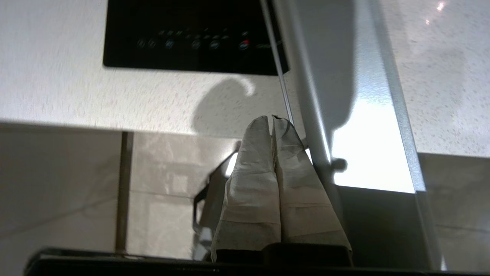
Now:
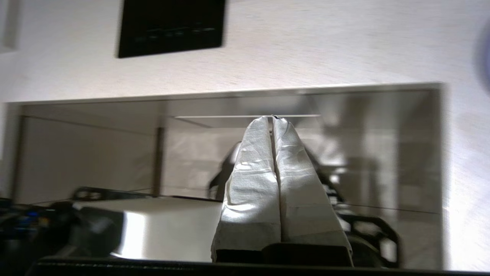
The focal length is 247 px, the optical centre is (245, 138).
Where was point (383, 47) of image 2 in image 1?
out of view
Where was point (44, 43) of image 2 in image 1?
out of view
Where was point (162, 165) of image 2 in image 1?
[130, 167]
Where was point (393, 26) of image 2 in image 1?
out of view
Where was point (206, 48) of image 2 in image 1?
[260, 75]
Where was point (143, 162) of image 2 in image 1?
[108, 168]
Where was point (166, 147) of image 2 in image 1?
[134, 145]
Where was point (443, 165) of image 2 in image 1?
out of view
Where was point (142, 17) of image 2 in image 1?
[146, 6]
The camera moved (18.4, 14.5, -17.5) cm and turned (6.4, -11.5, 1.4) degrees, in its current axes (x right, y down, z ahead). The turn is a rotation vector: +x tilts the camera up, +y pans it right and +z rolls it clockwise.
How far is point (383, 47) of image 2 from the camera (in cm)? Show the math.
Match in image 1: out of view, so can't triangulate
Depth ≈ 40.6 cm
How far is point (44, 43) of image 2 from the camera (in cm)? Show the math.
Match in image 1: out of view, so can't triangulate
Depth ≈ 80.6 cm
